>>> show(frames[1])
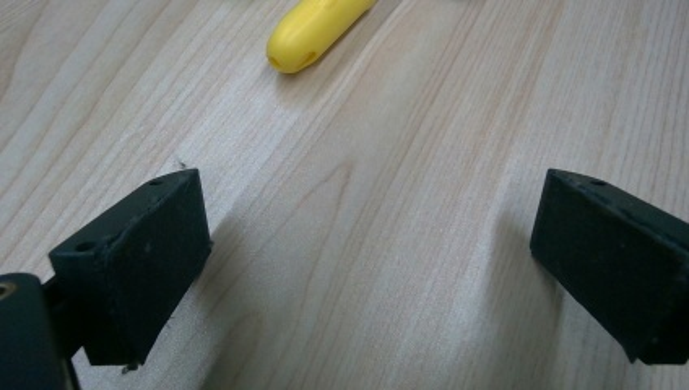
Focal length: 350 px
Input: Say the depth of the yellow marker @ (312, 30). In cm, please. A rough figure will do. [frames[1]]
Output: 11 cm
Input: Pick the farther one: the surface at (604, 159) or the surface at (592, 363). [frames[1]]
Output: The surface at (604, 159)
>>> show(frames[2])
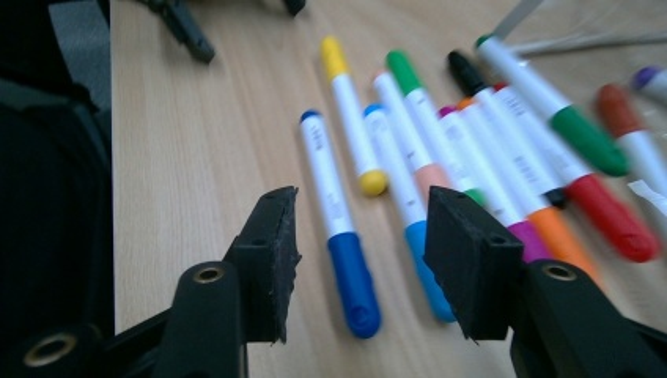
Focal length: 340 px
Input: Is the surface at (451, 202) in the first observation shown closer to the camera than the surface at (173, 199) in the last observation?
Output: Yes
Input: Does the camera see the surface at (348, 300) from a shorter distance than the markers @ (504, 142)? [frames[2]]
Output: Yes
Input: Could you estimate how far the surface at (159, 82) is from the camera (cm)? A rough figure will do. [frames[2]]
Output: 25 cm
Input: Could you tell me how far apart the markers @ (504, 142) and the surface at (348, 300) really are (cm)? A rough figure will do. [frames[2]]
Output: 14 cm
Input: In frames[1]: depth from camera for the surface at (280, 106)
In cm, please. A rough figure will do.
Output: 11 cm
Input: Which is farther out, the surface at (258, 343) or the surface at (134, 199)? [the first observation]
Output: The surface at (258, 343)
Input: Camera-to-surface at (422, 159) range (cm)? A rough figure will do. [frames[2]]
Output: 20 cm
